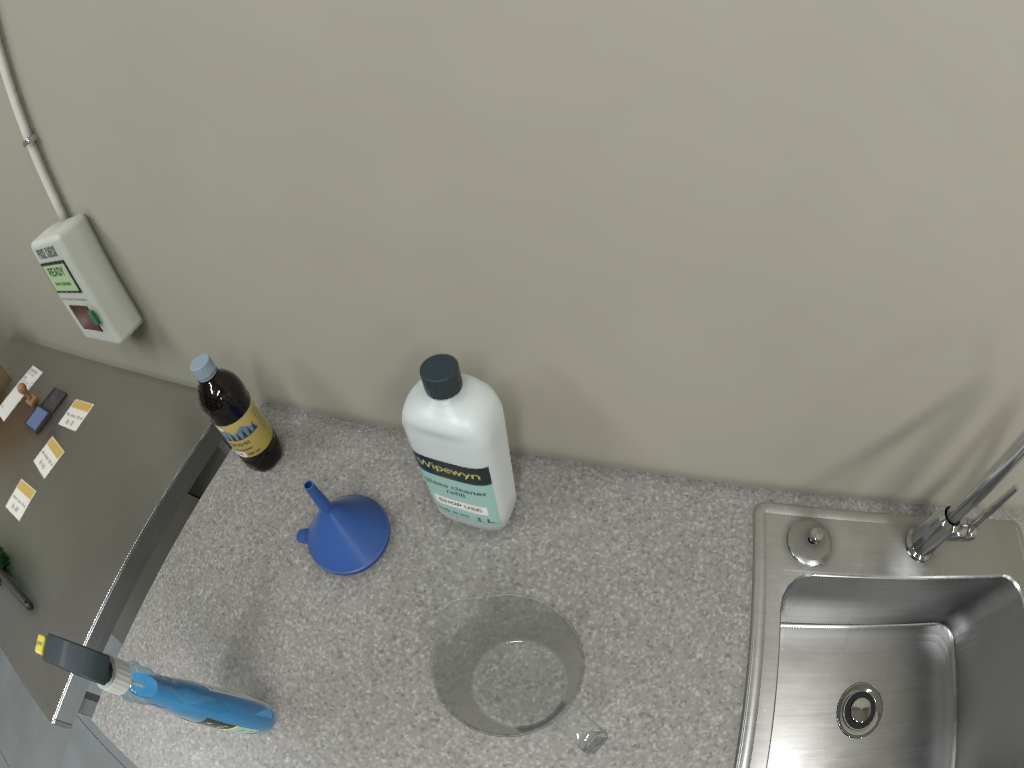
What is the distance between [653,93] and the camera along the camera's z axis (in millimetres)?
268

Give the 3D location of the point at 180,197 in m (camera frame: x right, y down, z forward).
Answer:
(-0.408, -0.230, 0.439)

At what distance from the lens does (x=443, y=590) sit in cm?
49.8

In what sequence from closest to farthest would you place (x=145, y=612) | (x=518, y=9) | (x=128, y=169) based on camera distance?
(x=518, y=9) → (x=128, y=169) → (x=145, y=612)

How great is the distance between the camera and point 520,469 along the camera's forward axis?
60.6cm

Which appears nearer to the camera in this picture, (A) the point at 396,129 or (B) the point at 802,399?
(A) the point at 396,129

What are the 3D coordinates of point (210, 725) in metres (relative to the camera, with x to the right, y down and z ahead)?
(-0.296, 0.335, 0.300)

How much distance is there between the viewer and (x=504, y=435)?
0.46 metres

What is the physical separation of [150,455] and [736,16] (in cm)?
101.3

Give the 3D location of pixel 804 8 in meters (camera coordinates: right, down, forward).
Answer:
(0.188, -0.241, 0.186)

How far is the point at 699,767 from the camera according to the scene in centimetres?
32.9

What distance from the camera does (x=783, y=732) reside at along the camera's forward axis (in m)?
0.44

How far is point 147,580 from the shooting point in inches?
46.59

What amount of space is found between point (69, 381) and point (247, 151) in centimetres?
109.9

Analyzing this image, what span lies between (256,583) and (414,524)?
0.23m

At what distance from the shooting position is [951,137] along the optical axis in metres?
0.20

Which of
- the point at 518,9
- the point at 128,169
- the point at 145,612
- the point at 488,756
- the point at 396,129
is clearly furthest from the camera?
the point at 145,612

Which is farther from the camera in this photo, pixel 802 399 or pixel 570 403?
pixel 570 403

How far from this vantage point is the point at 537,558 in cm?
51.8

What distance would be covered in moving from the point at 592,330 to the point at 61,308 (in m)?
1.28

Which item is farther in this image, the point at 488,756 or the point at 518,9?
the point at 488,756

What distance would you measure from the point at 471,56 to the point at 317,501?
1.501ft

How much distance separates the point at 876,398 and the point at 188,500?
195.0cm
